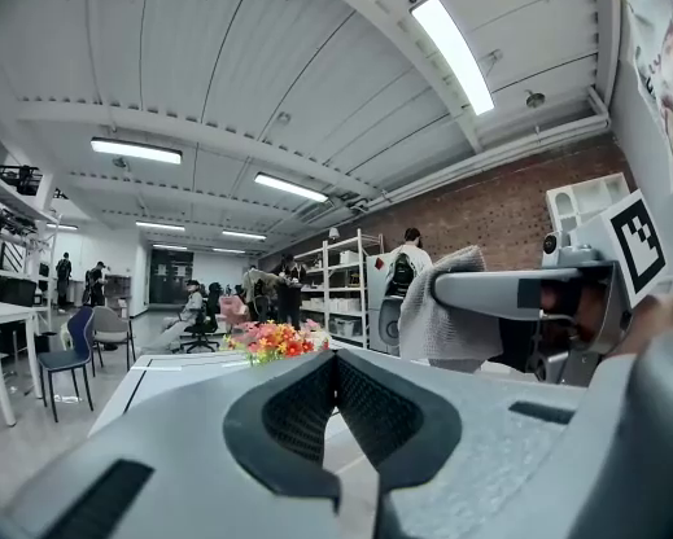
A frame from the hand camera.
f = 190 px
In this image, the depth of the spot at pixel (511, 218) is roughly 2.10 metres.
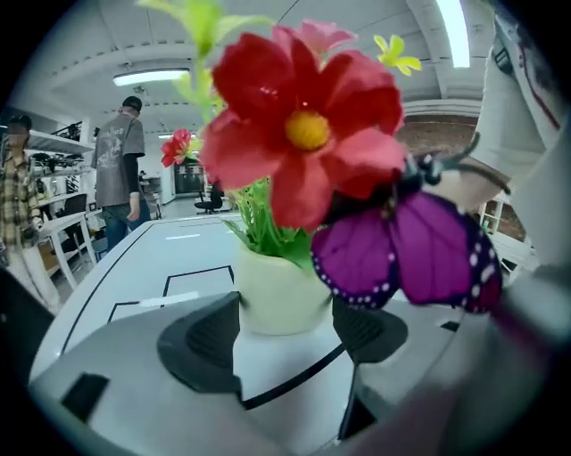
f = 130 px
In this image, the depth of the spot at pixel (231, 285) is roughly 0.17 metres.
